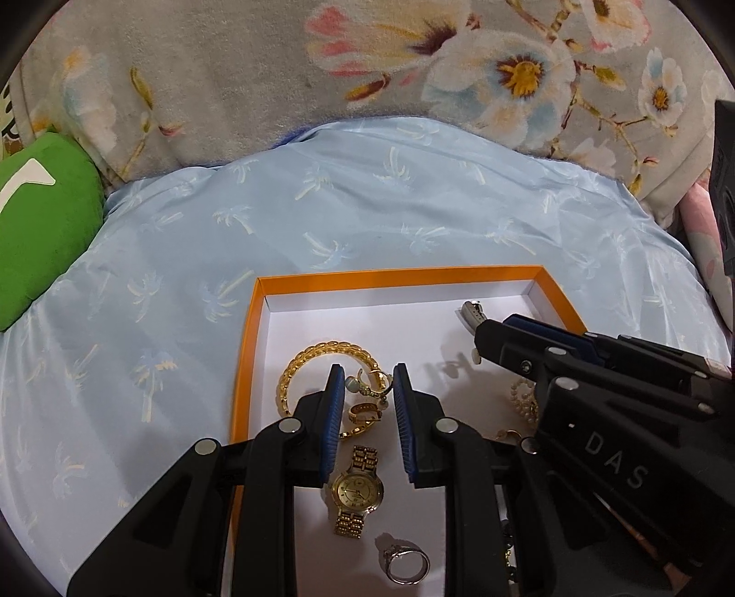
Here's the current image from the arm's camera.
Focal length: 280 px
pixel (403, 259) z-depth: 22.5 centimeters
3D distance between pixel (403, 259) and pixel (226, 78): 29.4 centimeters
distant one of pixel (410, 461), pixel (346, 63): pixel (346, 63)
pixel (590, 357)–pixel (346, 63) distance: 34.3 centimeters
deeper of pixel (590, 357) and pixel (549, 161): pixel (549, 161)
pixel (205, 246) / pixel (410, 461) distance: 22.5 centimeters
